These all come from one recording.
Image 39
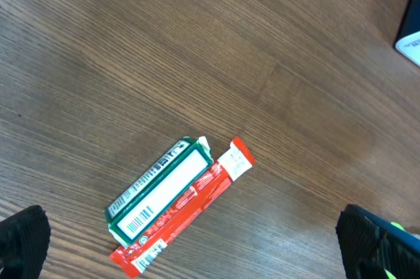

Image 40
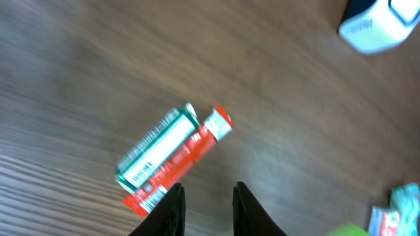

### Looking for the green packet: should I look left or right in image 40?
Left

